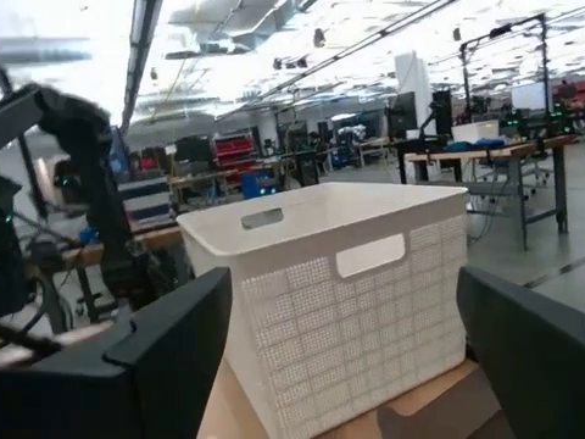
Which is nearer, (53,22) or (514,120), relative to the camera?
(514,120)

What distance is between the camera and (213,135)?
17.673 feet

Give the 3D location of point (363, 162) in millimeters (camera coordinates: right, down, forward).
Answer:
(964, -763, 5288)

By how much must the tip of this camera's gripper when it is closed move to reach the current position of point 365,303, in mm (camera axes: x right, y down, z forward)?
(58, 67, 293)

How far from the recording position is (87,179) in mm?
673

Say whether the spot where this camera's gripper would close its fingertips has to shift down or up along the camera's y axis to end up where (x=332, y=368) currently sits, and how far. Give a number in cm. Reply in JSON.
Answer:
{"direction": "down", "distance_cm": 13.4}

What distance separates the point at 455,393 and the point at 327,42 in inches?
220.82

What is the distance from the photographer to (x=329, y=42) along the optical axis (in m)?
5.324

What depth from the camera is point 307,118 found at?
5489 mm

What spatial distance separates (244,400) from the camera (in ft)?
1.636

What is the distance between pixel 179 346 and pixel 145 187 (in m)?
2.404

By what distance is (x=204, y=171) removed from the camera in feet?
16.698

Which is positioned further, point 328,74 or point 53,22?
point 328,74

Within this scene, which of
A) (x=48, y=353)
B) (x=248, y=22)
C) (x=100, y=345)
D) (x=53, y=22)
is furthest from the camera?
(x=248, y=22)

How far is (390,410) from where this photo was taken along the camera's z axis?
1.053ft

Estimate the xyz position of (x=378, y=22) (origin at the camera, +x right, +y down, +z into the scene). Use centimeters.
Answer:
(114.3, -261.2, 516.4)

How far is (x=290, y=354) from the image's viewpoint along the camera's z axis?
37.9cm

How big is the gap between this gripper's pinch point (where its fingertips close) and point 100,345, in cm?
6.4

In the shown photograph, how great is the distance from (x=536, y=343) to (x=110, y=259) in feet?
2.374

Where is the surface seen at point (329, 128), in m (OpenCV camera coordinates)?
(0.514, -1.243, 5.398)

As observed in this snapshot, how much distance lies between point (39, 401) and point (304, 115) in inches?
222.30

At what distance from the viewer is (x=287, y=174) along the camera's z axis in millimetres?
5341

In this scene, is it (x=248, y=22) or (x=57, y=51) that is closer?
(x=57, y=51)

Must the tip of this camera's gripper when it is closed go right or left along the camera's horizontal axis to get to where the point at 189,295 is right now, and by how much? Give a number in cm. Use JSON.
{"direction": "left", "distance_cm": 3.8}

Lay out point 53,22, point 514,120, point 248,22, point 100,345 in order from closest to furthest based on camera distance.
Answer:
point 100,345 < point 514,120 < point 53,22 < point 248,22

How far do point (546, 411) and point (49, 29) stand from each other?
5299 mm

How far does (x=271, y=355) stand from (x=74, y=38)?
5.048 m
